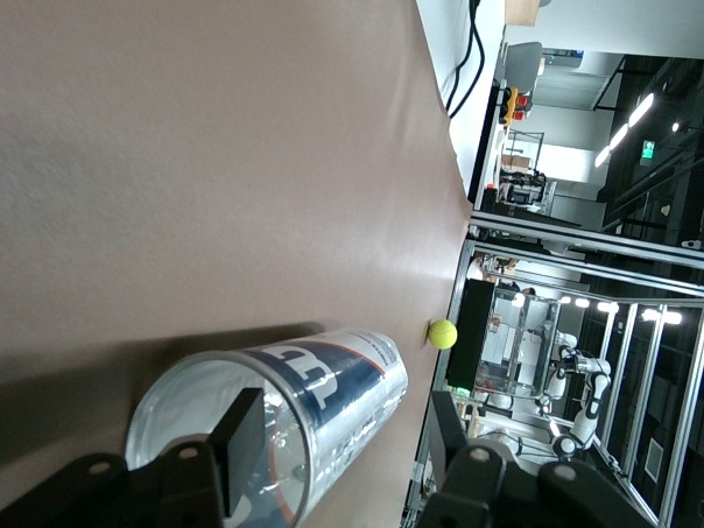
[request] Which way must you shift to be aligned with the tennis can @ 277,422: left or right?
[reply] Left, that's it.
